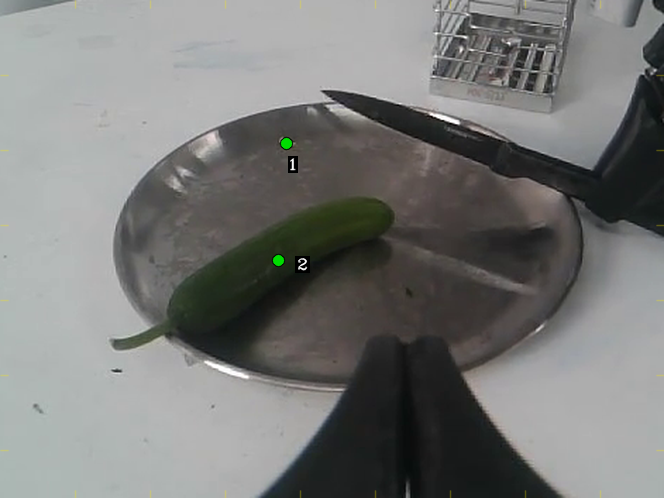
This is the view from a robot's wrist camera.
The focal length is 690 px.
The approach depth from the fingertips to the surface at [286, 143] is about 0.341 m.
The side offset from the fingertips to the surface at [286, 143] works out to 0.074 m to the left.
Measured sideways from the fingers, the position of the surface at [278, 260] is 0.062 m to the left.
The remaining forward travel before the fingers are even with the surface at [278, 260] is 0.221 m.
